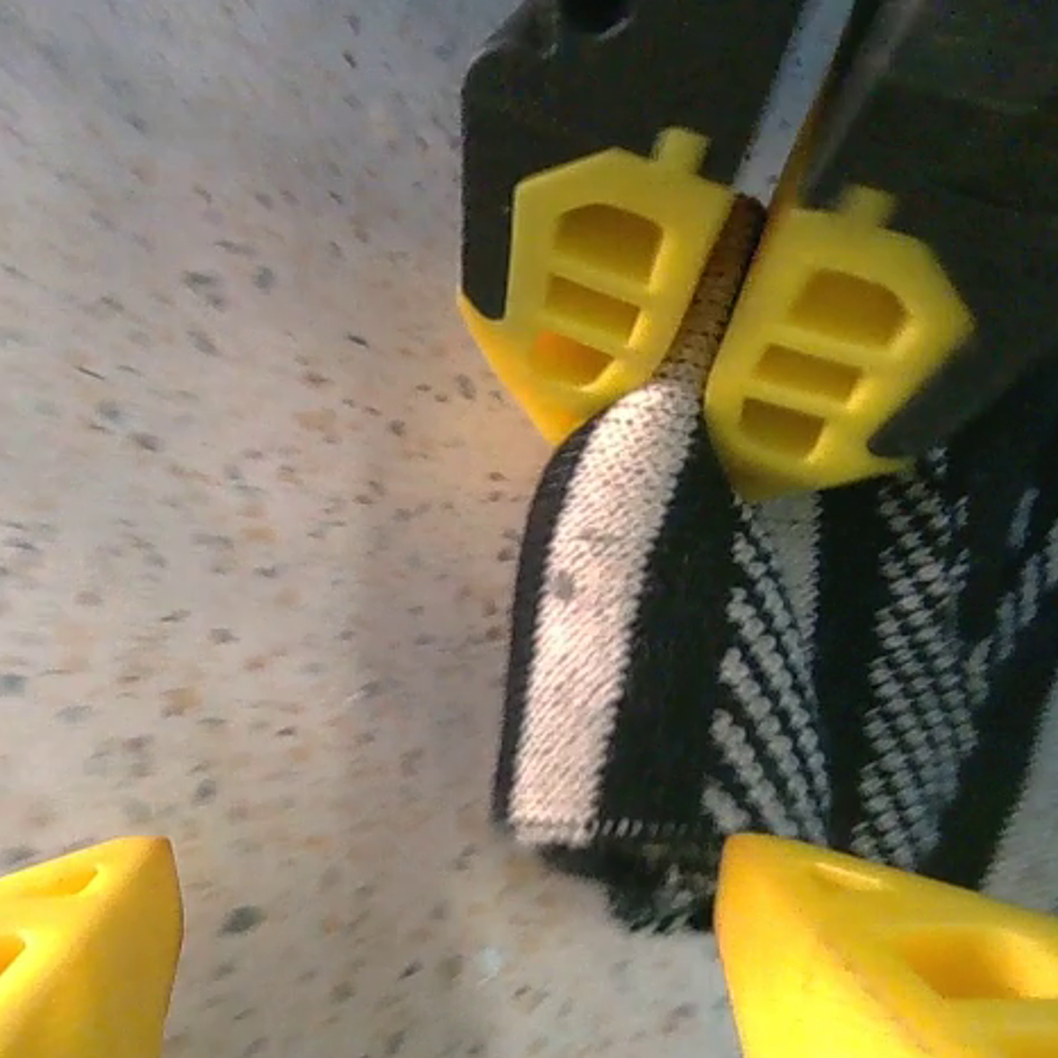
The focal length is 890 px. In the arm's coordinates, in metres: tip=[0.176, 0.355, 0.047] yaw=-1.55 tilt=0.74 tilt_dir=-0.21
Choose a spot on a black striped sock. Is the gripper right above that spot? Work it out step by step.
Black striped sock: at (616, 659)
Spot straight below the gripper: (394, 857)
Error right in the image ≈ 0.018 m
Error up in the image ≈ 0.024 m
Image right, in the arm's axes = (cos(yaw), sin(yaw)) = (cos(-1.55), sin(-1.55)) = (0.021, -1.000)
Image up, in the arm's axes = (-sin(yaw), cos(yaw)) = (1.000, 0.021)
Move = error right · image right + error up · image up = 0.018 · (0.021, -1.000) + 0.024 · (1.000, 0.021) = (0.024, -0.017) m
Goal = tip + move = (0.176, 0.355) + (0.024, -0.017) = (0.200, 0.338) m
Length of the move = √(0.024² + (-0.017)²) = 0.029 m
Lined up (within 0.02 m)? 0.029 ≥ 0.02, so no
